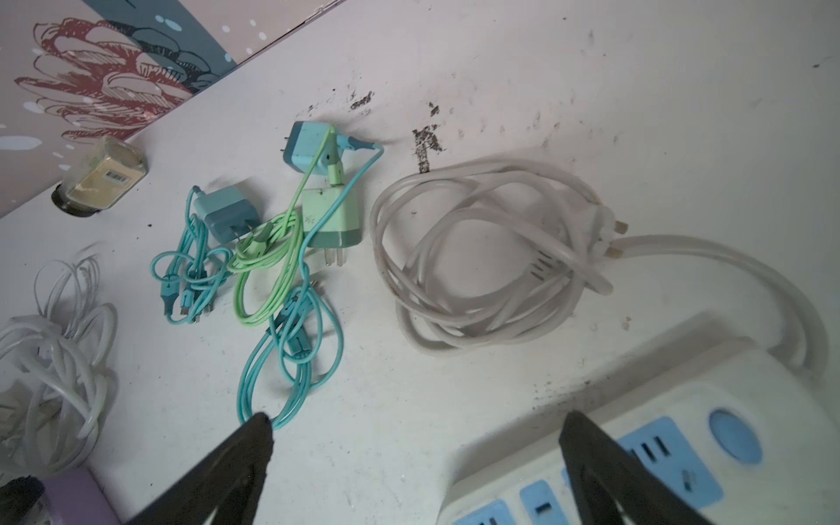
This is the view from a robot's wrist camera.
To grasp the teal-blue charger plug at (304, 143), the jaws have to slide left.
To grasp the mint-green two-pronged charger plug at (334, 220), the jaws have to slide left.
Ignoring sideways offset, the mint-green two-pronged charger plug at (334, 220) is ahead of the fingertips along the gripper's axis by 16 centimeters.
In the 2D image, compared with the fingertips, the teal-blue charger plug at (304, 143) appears higher.
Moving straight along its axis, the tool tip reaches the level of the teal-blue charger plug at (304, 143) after 22 centimeters.
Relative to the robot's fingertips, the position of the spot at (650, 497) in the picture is lower.
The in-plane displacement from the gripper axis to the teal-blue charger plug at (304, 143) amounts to 10 centimeters left and 5 centimeters up.
